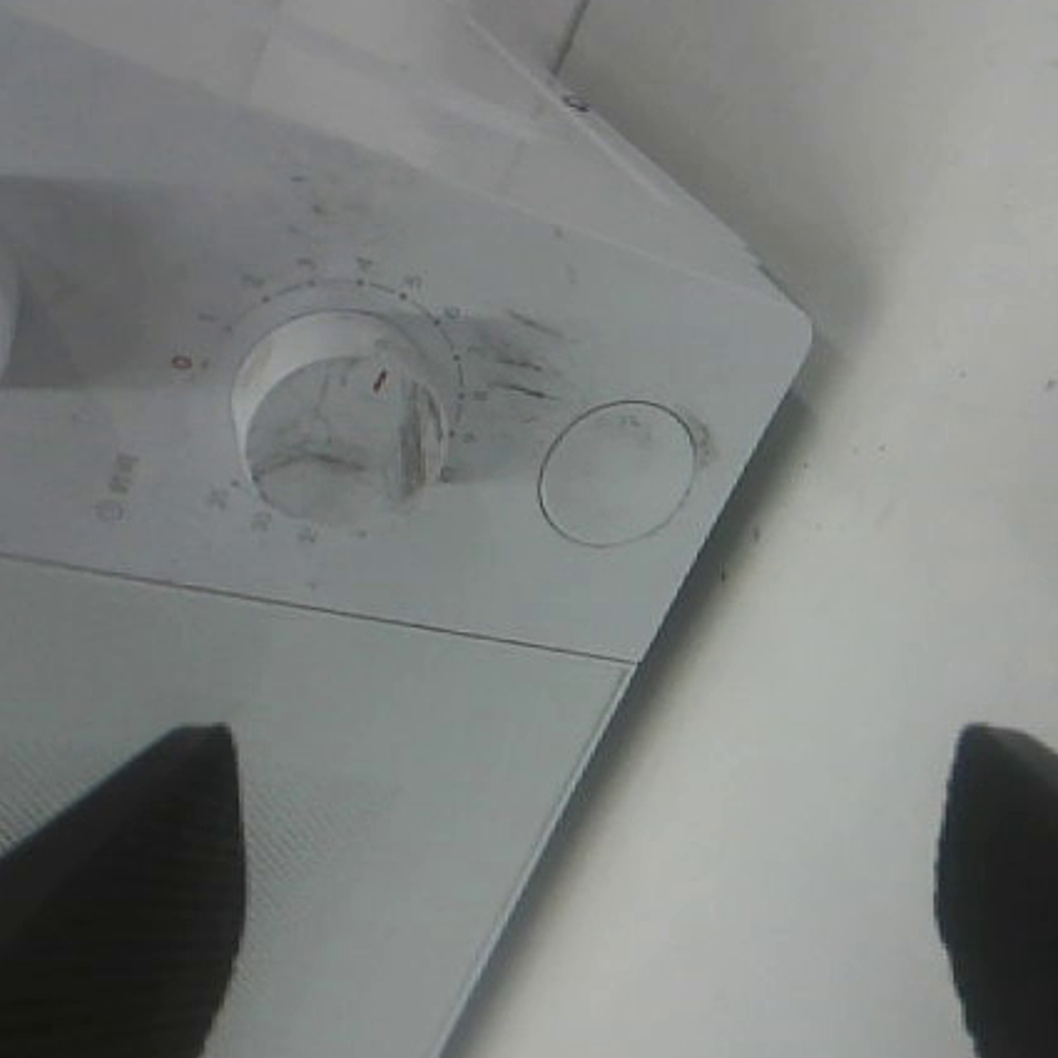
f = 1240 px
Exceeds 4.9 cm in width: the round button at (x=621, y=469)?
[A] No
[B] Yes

[A]

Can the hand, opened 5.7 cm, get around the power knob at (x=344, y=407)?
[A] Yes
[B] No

[A]

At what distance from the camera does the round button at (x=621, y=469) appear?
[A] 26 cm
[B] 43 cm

[A]

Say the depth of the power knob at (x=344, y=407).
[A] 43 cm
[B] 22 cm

[B]

